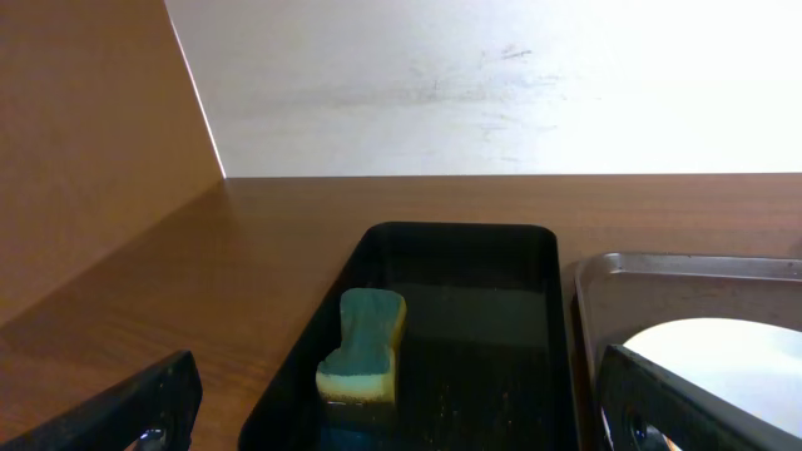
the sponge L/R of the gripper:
left
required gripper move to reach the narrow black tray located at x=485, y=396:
0.059 m right, 0.159 m down and 0.132 m forward
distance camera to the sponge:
0.275 m
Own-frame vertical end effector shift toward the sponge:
down
